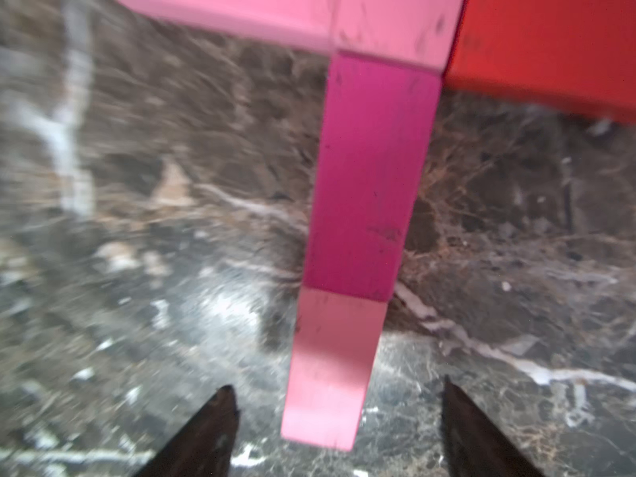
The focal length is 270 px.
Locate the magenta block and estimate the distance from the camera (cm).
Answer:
[367, 177], 7.4 cm

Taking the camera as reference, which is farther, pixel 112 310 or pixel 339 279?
pixel 112 310

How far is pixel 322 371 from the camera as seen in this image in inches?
3.63

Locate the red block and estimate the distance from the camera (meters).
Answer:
(577, 54), 0.060 meters

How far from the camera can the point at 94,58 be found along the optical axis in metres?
0.090

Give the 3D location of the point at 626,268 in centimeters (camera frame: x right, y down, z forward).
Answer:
(10.7, 1.0, 8.4)

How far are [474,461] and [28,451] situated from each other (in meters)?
0.208

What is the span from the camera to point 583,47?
0.195 feet

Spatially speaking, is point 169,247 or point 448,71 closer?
point 448,71

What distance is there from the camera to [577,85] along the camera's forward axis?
0.062 m

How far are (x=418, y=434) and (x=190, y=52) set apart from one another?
0.521 feet

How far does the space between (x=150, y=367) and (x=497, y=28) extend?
162 mm

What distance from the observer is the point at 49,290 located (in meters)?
0.116

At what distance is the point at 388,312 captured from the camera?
0.100m

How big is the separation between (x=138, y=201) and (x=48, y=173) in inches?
1.28

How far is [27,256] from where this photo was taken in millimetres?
113

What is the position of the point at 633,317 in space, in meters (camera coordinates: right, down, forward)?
(0.115, 0.027, 0.088)

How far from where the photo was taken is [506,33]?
0.061 metres

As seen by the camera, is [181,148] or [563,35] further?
[181,148]
